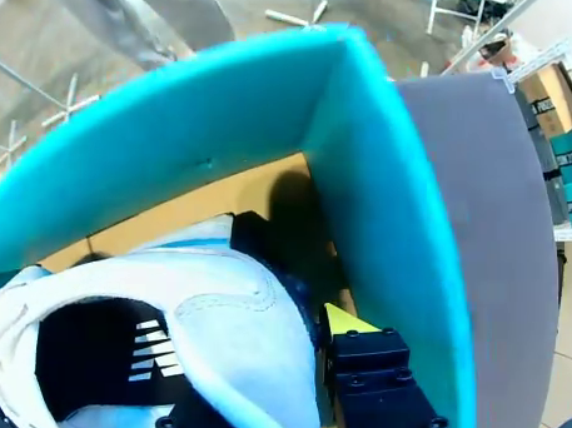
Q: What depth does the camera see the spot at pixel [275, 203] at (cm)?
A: 20.5 cm
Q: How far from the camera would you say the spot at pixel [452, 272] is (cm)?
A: 7.2 cm
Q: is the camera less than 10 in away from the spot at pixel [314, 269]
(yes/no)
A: yes
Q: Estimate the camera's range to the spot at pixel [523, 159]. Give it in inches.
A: 9.2 in
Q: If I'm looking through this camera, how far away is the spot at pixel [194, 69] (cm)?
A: 7.1 cm
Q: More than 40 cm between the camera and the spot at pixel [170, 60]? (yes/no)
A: yes
